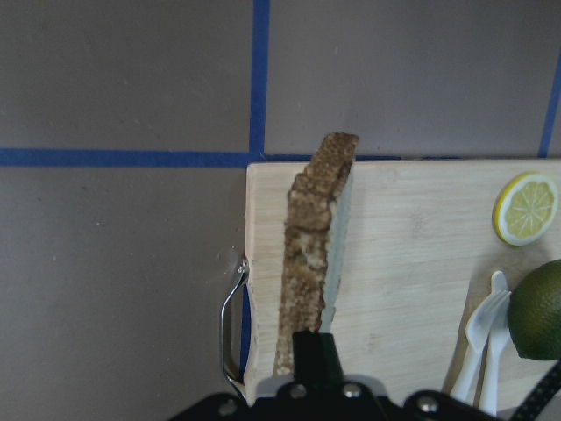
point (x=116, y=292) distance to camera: 256 millimetres
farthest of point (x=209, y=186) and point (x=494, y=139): Point (x=494, y=139)
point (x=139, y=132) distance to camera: 233 millimetres
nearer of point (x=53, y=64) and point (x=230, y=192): Point (x=53, y=64)
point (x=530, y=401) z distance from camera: 187 millimetres
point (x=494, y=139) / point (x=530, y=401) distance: 190 millimetres
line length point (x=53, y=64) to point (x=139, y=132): 54 millimetres
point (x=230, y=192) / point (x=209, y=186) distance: 14 millimetres
